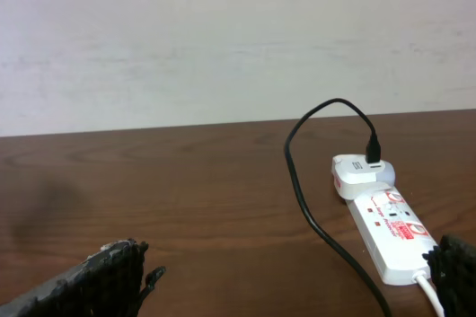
For the fingertips to be even with the white adapter seen at <361, 173>, the arm must advance 23.9 centimeters.
I need to move sideways to line up with the white adapter seen at <361, 173>, and the move is 9.3 centimeters right.
